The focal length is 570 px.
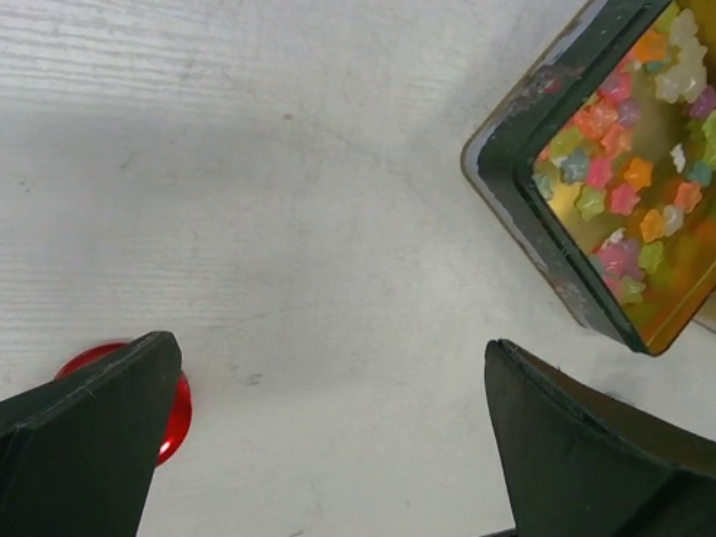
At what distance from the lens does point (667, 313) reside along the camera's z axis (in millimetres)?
353

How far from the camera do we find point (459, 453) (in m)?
0.37

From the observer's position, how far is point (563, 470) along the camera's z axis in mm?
95

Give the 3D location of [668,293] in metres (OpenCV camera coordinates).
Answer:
(0.197, 0.016, 0.363)

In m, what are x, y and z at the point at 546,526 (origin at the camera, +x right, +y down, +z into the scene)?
(0.035, 0.047, 0.103)

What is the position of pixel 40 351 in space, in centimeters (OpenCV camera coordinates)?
(-13.7, 3.6, 24.2)

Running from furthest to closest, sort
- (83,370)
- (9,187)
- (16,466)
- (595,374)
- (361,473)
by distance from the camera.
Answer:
(595,374) → (361,473) → (9,187) → (83,370) → (16,466)

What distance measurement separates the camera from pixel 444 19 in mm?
285

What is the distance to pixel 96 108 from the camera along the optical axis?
0.751 feet

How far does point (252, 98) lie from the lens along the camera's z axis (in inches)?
10.02

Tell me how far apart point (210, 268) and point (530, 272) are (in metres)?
0.20

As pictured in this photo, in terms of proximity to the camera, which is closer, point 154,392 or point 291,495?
point 154,392

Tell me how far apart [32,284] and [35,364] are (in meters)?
0.04

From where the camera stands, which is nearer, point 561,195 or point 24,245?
point 24,245

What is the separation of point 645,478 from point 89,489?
0.09 meters

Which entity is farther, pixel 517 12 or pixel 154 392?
pixel 517 12

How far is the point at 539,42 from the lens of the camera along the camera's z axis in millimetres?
313

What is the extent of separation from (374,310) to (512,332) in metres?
0.10

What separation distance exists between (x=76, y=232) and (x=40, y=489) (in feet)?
0.57

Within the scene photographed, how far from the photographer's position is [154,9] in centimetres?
22.9

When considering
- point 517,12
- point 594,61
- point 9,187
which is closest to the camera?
point 9,187

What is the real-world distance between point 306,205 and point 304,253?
0.02m

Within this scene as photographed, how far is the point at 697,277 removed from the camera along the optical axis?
1.172ft
